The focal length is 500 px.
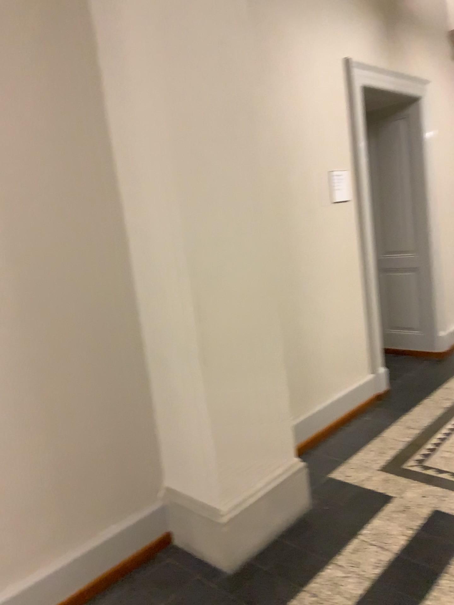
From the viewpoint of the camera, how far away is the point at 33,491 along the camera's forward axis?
1923 millimetres

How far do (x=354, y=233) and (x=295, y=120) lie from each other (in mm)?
941

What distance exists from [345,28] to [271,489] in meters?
2.99

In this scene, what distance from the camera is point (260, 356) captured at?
2254 millimetres

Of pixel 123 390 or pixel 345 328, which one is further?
pixel 345 328

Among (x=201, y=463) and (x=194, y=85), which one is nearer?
(x=194, y=85)

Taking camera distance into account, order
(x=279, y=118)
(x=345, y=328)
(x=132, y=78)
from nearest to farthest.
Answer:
(x=132, y=78) → (x=279, y=118) → (x=345, y=328)

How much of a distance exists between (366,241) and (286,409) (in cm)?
169

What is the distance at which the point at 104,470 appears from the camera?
2.14m

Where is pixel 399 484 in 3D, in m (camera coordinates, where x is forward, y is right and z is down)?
(2.63, 0.91, 0.99)

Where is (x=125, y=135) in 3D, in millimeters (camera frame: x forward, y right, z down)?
(2141, -429, -688)

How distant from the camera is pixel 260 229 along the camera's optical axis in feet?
7.33

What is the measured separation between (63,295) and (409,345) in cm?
374

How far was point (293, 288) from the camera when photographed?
2.81 metres

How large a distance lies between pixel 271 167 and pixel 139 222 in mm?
652

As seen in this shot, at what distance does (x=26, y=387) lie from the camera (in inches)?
74.7

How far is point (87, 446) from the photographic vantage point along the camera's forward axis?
2.08 metres

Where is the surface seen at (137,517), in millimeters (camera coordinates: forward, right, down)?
(2254, -399, 997)

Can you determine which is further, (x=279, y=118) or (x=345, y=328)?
(x=345, y=328)

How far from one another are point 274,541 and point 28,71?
2.22m

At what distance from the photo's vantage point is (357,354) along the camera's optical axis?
3.60 meters

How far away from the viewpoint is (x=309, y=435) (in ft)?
10.4

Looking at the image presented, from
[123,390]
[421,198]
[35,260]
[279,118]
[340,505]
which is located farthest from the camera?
[421,198]
